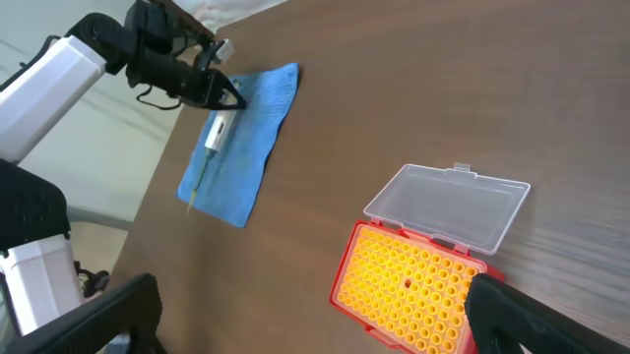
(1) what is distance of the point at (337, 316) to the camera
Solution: Around 14.2 in.
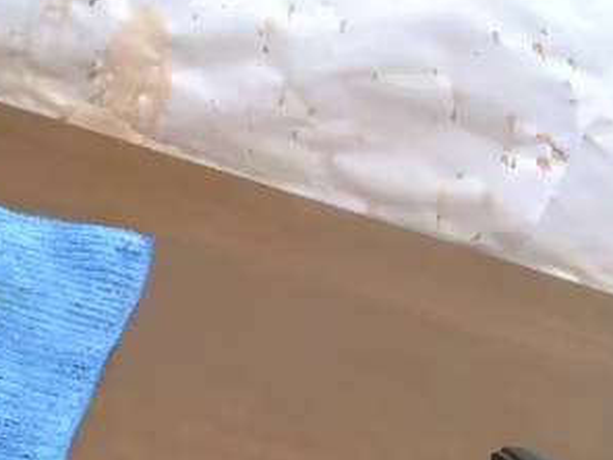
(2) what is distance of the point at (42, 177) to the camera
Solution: Around 19.3 in.
